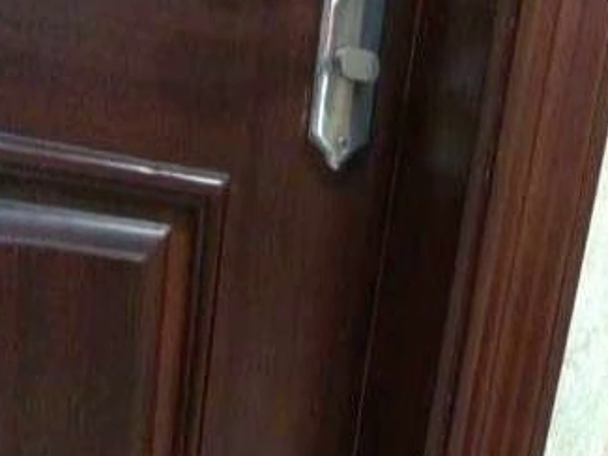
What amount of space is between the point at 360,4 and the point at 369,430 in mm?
224

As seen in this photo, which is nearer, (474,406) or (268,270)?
(474,406)

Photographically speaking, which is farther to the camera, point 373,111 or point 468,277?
point 373,111

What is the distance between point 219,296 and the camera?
1.383 ft

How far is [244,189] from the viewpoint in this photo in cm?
41.4

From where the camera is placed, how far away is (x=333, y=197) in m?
0.43

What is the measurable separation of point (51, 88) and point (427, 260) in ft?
0.78

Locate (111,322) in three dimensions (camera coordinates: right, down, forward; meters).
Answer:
(-0.122, 0.047, 0.406)

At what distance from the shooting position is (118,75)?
0.38 metres

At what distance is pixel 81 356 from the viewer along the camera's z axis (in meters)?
0.40

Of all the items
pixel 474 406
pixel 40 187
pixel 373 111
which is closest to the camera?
pixel 474 406

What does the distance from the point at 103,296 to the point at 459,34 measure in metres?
0.26

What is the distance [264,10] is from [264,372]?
18.5 cm

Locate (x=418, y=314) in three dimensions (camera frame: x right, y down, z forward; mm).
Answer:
(77, 43, 396)

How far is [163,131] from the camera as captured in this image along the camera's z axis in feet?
1.30

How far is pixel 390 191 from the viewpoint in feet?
1.43

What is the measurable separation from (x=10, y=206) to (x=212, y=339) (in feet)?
0.44

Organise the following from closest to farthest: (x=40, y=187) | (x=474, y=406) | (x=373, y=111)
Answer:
1. (x=474, y=406)
2. (x=40, y=187)
3. (x=373, y=111)

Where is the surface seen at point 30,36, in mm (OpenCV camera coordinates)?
(-152, -80, 370)

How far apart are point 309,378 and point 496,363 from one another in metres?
0.15

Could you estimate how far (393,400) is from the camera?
415 millimetres

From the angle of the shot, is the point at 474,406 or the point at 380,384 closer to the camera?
the point at 474,406

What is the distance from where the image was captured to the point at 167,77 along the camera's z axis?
1.285 ft
